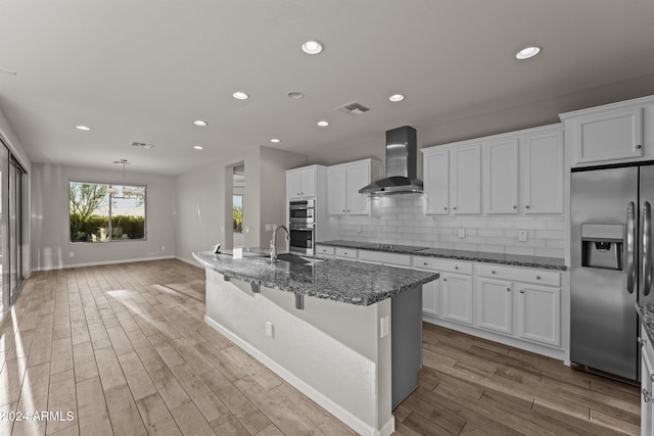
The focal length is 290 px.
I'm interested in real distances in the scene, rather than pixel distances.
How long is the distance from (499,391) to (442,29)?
2725 mm

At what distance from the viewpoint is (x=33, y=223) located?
279 inches

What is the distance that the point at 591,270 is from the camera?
2516mm

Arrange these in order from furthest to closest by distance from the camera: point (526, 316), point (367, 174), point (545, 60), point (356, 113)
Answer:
point (367, 174)
point (356, 113)
point (526, 316)
point (545, 60)

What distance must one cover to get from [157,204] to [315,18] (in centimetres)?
880

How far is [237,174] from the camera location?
8688mm

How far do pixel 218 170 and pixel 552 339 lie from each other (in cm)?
672

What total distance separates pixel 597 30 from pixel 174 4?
2.85 metres

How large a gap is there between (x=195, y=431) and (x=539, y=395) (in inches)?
97.0

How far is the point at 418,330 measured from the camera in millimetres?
2381

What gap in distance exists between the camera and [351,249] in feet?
14.4

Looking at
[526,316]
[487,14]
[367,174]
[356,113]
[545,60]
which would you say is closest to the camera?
[487,14]

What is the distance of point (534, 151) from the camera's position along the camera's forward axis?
3.09 meters

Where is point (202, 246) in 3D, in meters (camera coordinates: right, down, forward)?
(-3.23, 0.74, 7.65)

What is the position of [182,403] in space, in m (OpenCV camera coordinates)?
(-1.05, 1.35, 2.13)

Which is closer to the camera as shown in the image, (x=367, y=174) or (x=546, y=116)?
(x=546, y=116)

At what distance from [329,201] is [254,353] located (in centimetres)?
299

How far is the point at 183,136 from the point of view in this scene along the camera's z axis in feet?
15.7

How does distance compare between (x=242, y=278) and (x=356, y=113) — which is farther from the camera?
(x=356, y=113)

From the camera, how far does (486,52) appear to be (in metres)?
2.34

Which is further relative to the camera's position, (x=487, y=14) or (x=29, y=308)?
(x=29, y=308)

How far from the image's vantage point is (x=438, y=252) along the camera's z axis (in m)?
3.67

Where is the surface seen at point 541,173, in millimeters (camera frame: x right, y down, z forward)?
(2232, -469, 3064)
